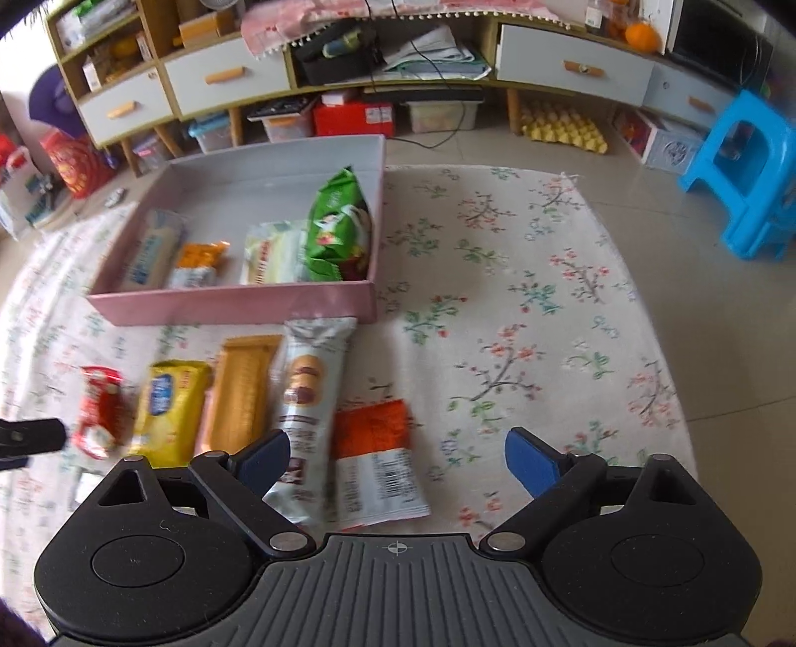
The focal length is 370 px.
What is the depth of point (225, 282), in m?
0.28
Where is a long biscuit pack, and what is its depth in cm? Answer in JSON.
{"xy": [311, 393], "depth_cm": 20.0}
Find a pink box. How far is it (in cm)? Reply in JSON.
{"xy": [224, 301], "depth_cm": 23.0}
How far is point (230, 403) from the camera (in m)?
0.19
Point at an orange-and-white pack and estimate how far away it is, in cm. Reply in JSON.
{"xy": [376, 463], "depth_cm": 19.3}
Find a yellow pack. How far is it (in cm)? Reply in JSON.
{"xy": [169, 408], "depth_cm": 19.9}
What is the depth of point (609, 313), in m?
0.25
